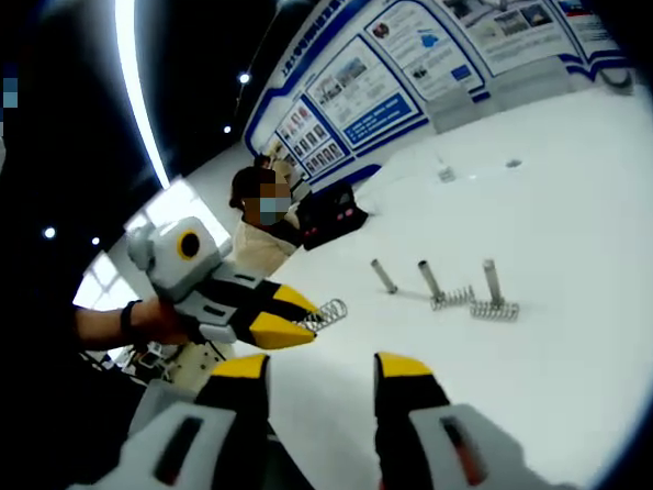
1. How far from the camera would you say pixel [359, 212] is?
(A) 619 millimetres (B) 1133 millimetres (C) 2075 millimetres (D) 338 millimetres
(A)
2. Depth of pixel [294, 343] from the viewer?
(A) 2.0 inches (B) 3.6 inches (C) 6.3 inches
(C)
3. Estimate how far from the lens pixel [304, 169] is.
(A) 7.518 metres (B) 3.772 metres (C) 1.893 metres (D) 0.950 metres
(B)
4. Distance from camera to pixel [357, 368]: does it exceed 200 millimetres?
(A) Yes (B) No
(A)
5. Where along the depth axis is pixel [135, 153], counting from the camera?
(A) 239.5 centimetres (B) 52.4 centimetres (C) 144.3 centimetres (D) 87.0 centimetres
(A)
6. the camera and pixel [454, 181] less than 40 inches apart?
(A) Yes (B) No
(A)
